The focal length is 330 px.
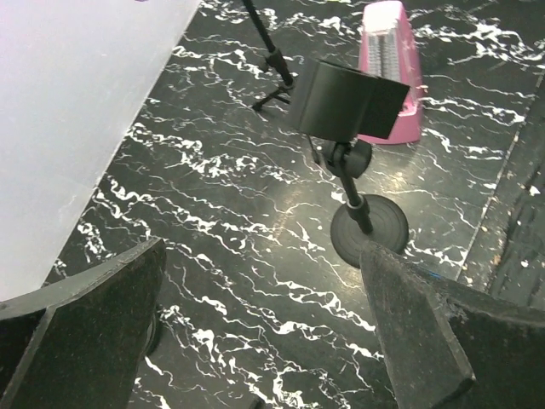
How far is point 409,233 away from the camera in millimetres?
468

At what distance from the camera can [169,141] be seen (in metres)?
0.694

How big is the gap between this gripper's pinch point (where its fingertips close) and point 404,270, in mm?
64

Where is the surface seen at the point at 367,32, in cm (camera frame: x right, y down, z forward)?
(11.2, -19.3, 36.5)

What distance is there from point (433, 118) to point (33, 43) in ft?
2.197

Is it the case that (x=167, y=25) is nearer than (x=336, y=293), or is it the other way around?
(x=336, y=293)

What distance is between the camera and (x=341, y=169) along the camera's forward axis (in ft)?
0.852

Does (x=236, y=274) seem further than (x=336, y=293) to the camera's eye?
Yes

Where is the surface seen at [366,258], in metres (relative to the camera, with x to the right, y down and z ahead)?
(0.043, 0.022, 0.142)

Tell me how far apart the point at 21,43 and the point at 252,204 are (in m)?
0.469

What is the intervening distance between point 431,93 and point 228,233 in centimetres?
39.5

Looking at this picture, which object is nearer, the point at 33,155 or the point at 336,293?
the point at 336,293

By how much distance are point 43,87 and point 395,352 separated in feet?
2.332

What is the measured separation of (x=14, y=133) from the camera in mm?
584

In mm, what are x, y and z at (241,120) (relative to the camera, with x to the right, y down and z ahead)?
(-47, -166, 639)

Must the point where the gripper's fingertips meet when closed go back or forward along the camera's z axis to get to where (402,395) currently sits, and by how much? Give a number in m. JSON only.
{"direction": "back", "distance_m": 0.044}

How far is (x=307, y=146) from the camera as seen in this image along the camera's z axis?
1.866 feet

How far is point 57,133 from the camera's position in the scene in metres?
0.642

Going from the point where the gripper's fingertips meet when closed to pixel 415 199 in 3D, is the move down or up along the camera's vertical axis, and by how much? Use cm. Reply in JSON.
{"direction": "up", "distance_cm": 2.9}

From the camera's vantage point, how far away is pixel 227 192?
0.604 meters

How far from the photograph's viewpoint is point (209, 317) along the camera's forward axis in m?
0.546

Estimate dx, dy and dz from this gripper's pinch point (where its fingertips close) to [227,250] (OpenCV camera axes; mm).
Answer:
(-64, 56, 420)

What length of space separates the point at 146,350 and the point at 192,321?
0.098 meters

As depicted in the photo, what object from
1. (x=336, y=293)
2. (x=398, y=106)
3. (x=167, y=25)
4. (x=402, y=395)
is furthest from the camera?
(x=167, y=25)

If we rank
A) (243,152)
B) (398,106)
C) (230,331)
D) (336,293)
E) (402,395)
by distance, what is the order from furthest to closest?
(243,152) > (230,331) > (336,293) > (398,106) > (402,395)

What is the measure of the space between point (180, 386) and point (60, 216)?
1.438 ft

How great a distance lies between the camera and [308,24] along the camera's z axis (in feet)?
2.117
